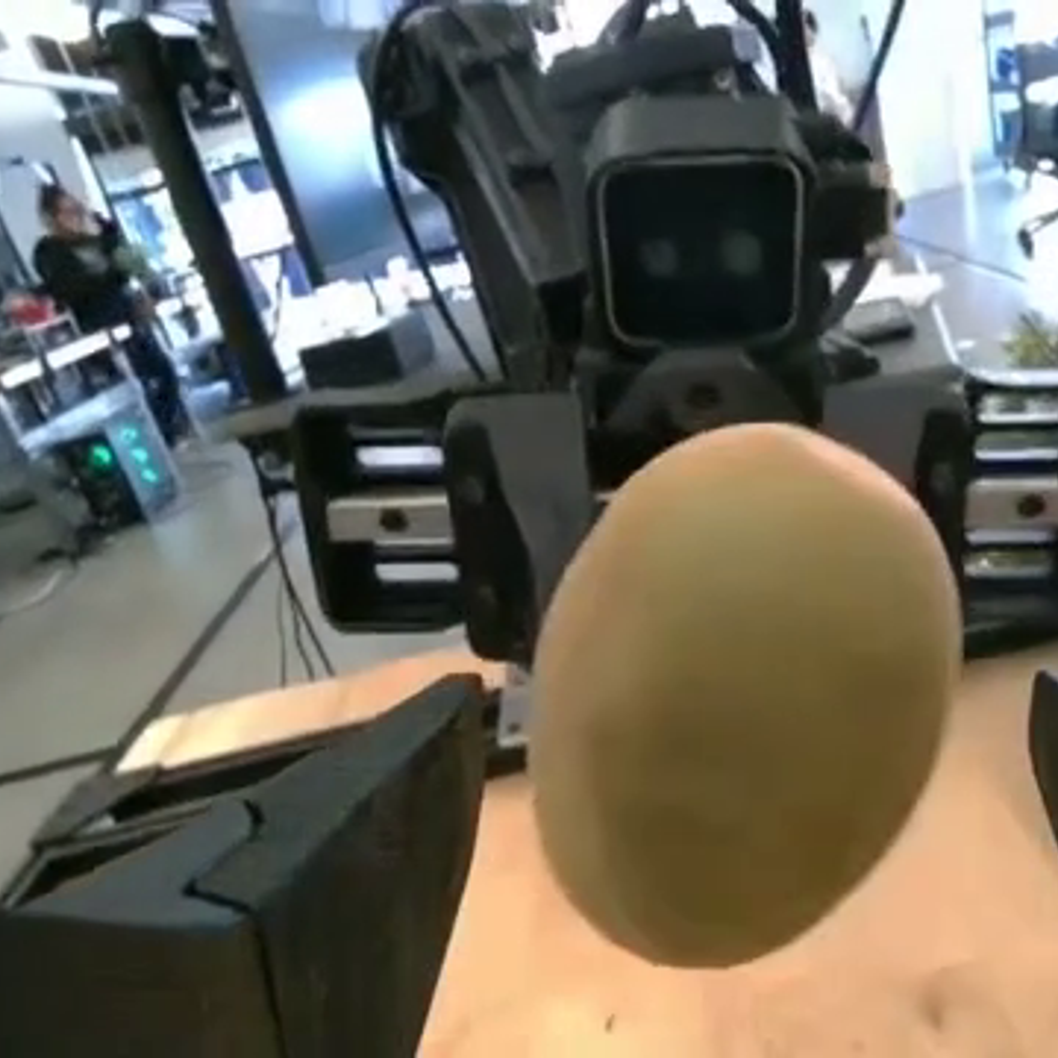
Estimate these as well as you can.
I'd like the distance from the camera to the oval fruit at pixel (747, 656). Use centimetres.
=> approx. 10.3cm
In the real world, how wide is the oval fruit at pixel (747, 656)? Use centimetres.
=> approx. 5.0cm
